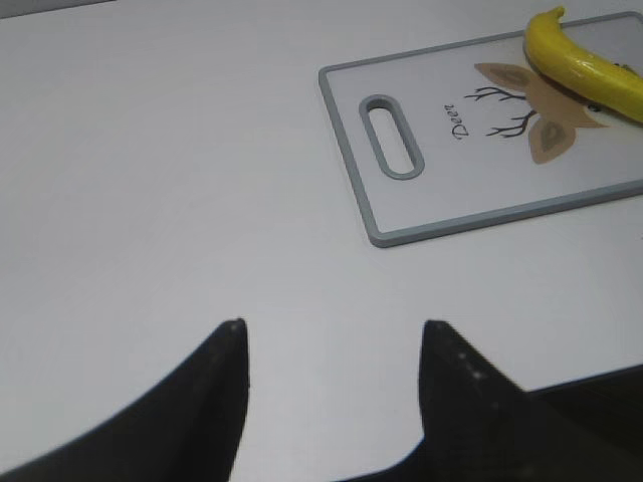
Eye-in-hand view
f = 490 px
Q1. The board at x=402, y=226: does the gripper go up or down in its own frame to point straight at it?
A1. Down

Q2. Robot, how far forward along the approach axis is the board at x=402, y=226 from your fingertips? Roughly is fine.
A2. About 27 cm

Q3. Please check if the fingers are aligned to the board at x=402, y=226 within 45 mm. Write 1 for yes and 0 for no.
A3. 0

